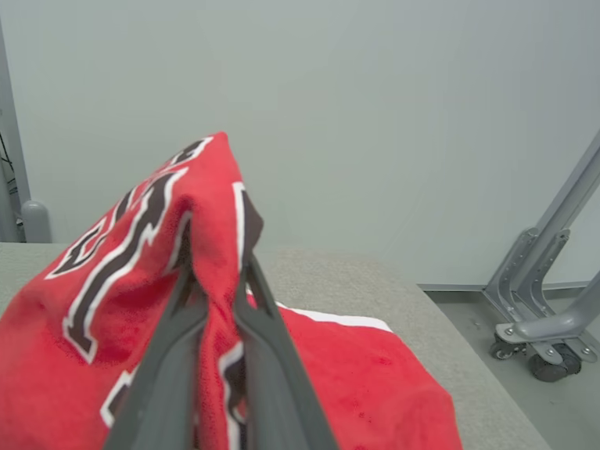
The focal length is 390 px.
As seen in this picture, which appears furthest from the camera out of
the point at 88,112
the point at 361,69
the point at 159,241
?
the point at 361,69

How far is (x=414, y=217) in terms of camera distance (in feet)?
2.595

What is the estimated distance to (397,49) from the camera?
60.6cm

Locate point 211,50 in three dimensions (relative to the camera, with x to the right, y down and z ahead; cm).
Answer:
(-12.2, -24.2, 52.4)

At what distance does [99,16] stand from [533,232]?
35.33 inches

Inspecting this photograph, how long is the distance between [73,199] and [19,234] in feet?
0.417

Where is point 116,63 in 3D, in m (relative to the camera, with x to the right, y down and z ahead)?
(-0.248, -0.221, 0.492)

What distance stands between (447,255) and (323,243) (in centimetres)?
28.6

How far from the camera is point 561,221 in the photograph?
0.880m

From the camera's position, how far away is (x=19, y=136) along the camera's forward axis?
49.5 cm

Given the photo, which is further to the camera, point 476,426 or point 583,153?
point 583,153

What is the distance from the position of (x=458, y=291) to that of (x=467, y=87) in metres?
0.456

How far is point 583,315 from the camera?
84.1 cm

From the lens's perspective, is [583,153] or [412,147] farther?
[583,153]

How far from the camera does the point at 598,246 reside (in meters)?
0.990

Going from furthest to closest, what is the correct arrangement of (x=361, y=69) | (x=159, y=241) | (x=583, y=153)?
(x=583, y=153) > (x=361, y=69) > (x=159, y=241)

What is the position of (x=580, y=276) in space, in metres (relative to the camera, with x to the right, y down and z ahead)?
(0.662, 0.125, 1.033)

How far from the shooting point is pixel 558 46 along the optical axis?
689mm

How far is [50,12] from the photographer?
17.25 inches

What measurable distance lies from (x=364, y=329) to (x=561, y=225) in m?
0.756

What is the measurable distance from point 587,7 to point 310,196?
509mm

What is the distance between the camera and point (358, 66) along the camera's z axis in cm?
60.2

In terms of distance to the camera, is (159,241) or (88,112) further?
(88,112)
